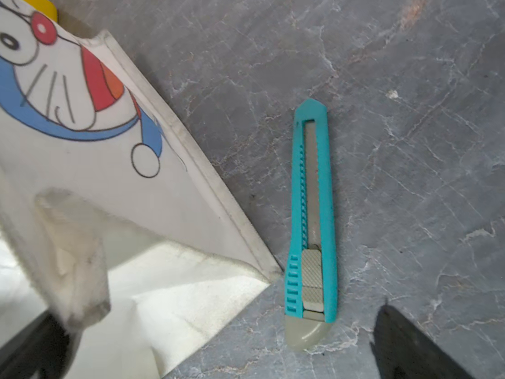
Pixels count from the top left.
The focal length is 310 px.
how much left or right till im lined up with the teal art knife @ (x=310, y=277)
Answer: Right 6.1 cm.
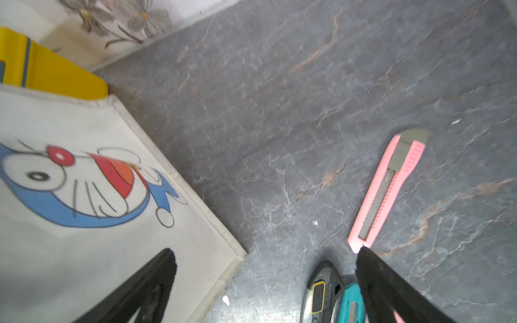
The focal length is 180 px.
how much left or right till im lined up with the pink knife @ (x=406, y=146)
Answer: Right 17.1 cm.
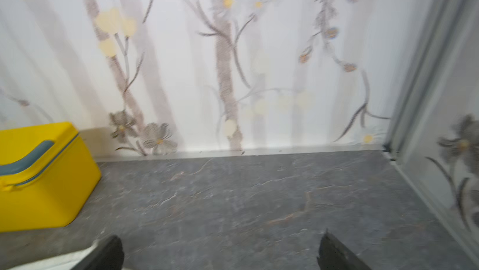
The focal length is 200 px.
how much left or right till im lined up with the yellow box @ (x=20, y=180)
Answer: Left 33.4 cm.
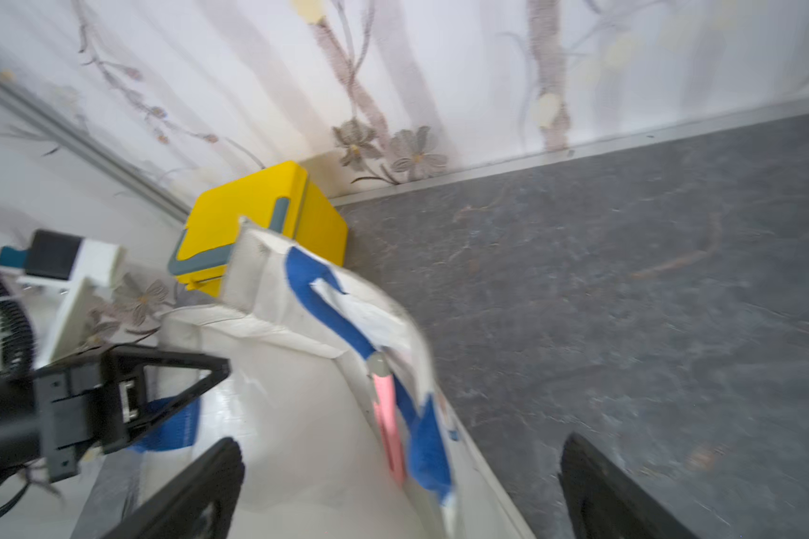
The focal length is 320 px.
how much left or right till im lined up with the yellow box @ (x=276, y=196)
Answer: Left 16.6 cm.
